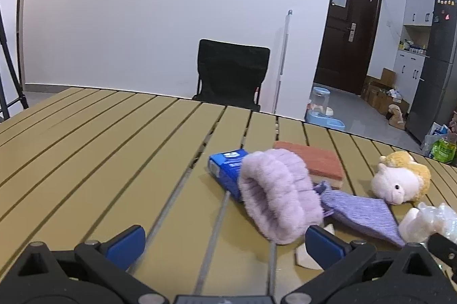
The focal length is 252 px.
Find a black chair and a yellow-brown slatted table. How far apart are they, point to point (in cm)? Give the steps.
Black chair: pixel (231, 73), depth ≈ 119.1 cm
Yellow-brown slatted table: pixel (93, 150), depth ≈ 34.4 cm
Difference across the image ≈ 49.5 cm
Depth difference = 119.1 - 34.4 = 84.7 cm
Total distance = √(difference across the image² + depth difference²) = √(49.5² + 84.7²) = 98.1 cm
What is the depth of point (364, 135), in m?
2.075
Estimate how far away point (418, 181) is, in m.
0.296
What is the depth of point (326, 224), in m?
0.272
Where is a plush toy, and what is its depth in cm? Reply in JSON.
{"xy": [399, 182], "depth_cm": 29.5}
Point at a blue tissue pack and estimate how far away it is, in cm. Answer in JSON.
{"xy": [225, 165], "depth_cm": 30.6}
